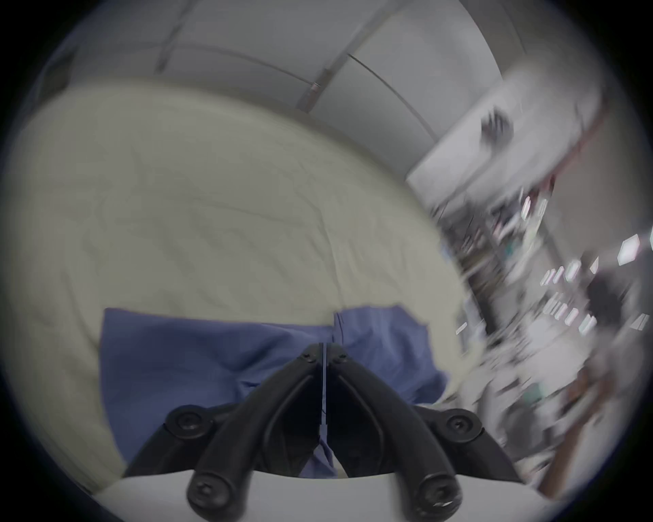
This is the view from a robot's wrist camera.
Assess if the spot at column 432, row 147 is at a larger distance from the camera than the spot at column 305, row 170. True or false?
True.

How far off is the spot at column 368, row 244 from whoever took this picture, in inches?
15.8

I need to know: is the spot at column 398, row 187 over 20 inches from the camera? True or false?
True.

